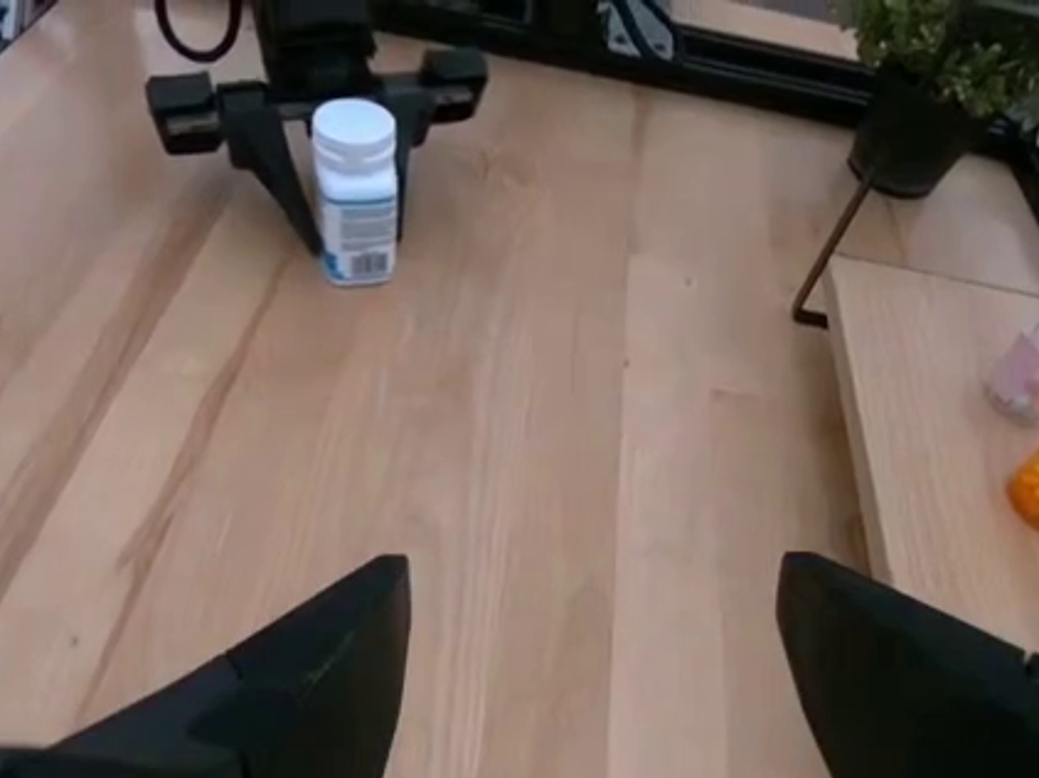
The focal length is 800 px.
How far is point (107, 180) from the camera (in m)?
0.451
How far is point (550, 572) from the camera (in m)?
0.341
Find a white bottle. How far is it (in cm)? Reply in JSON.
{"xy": [355, 126], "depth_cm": 37.4}
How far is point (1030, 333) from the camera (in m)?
0.359
